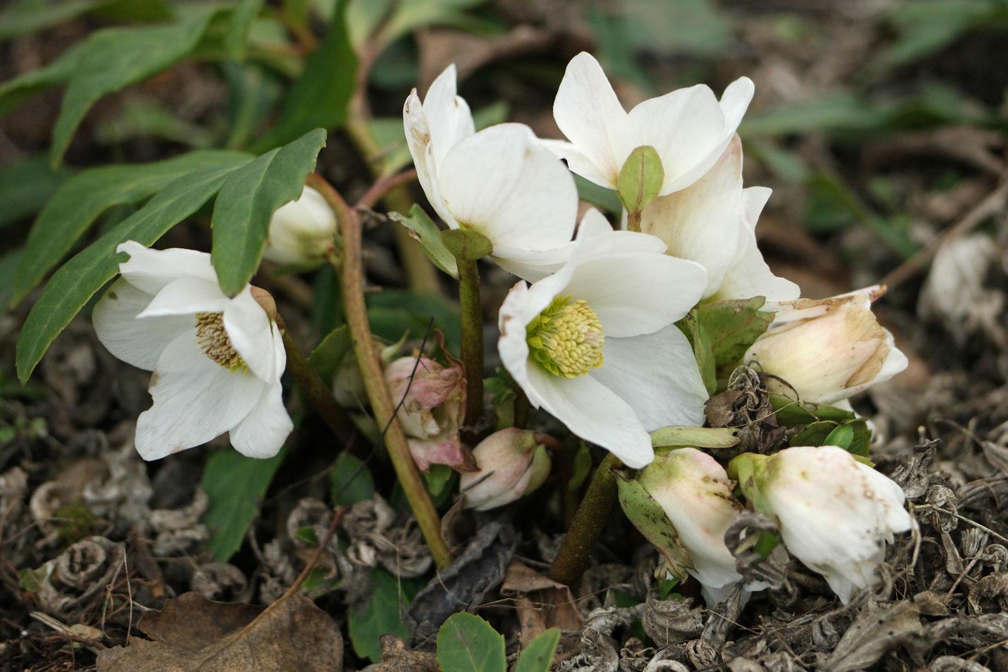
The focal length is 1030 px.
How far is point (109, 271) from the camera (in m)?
0.269
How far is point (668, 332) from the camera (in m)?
0.272
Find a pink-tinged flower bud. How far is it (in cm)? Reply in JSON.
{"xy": [826, 349], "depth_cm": 26.8}
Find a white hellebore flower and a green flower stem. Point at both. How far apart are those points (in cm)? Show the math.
White hellebore flower: at (617, 325), depth ≈ 27.3 cm
Green flower stem: at (377, 377), depth ≈ 29.3 cm
Difference in the image plane ≈ 6.8 cm
Depth difference = 29.3 - 27.3 = 2.0 cm
Total distance = √(difference in the image plane² + depth difference²) = √(6.8² + 2.0²) = 7.1 cm
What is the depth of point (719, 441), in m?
0.257
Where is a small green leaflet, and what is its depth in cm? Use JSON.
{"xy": [108, 261], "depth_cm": 27.2}
